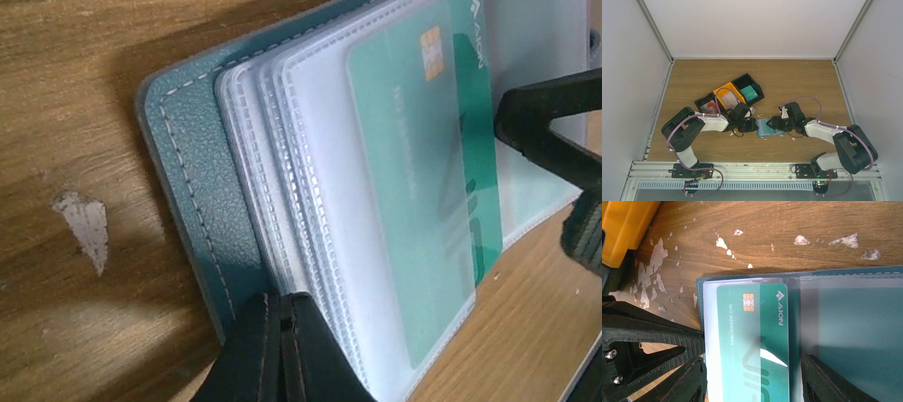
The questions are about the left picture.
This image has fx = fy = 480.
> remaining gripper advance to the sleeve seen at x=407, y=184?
22 millimetres.
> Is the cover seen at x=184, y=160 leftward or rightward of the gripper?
Left.
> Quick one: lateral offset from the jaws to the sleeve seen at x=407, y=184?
Right: 28 millimetres.
